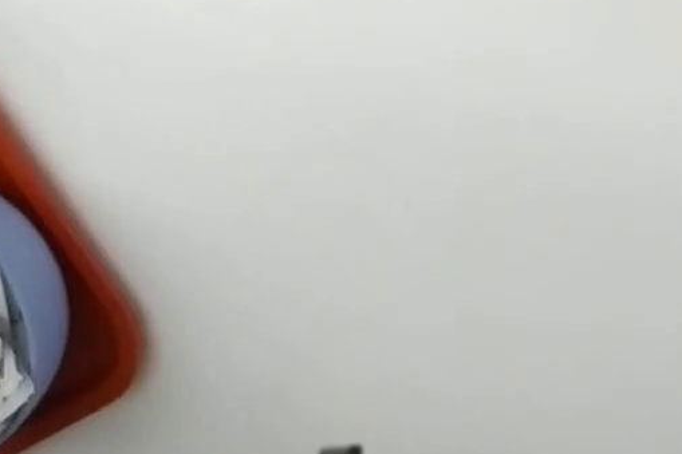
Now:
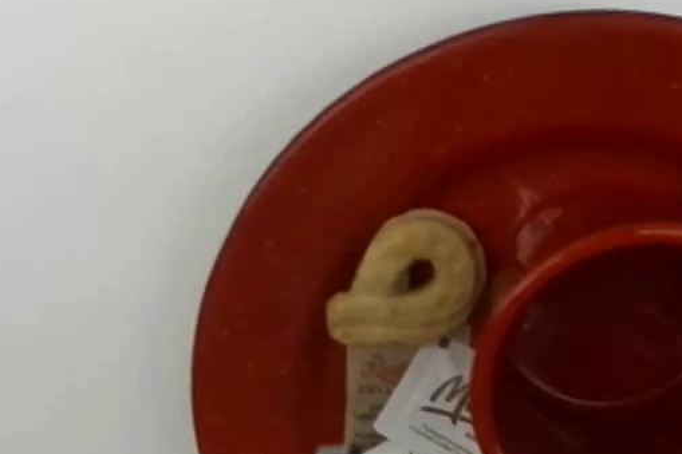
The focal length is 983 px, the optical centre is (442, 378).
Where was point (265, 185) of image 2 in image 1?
out of view
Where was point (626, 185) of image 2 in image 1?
out of view
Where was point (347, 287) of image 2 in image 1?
out of view
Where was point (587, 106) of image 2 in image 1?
out of view
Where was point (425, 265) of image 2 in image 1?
out of view
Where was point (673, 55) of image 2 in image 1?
out of view
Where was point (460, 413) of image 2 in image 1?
out of view
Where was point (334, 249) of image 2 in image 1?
out of view
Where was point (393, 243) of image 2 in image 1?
out of view
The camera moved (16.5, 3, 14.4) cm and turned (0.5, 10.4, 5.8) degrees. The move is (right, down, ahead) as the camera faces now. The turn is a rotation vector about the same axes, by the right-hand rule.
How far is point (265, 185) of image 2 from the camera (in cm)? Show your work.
In image 1: out of view, so can't triangulate
Depth ≈ 31.1 cm
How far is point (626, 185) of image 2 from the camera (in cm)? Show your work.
In image 1: out of view, so can't triangulate
Depth ≈ 31.5 cm
